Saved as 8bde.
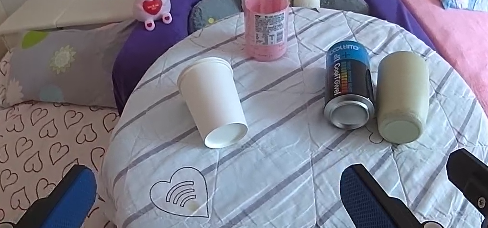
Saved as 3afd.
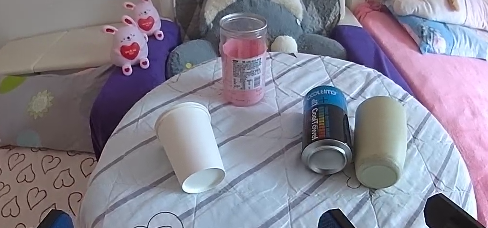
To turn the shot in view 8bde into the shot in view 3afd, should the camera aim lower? no
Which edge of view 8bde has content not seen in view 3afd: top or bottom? bottom
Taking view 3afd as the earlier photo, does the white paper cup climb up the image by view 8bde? yes
